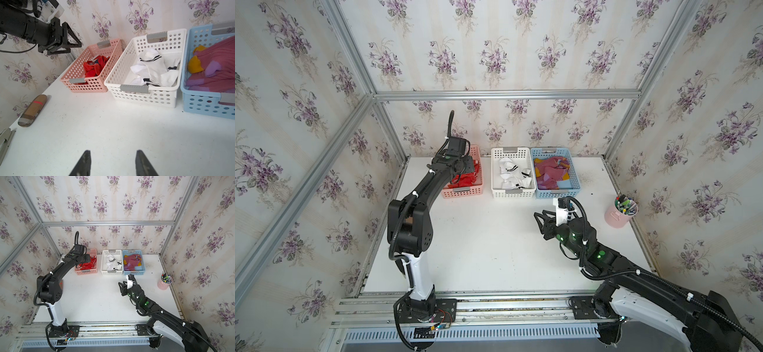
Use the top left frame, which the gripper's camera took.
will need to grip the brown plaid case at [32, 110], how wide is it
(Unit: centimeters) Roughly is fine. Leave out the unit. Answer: 6
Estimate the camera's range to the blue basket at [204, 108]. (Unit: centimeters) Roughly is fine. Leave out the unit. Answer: 26
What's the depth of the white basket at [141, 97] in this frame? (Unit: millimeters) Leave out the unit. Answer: 331
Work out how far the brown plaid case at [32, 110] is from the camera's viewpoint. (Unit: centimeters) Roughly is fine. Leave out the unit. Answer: 51
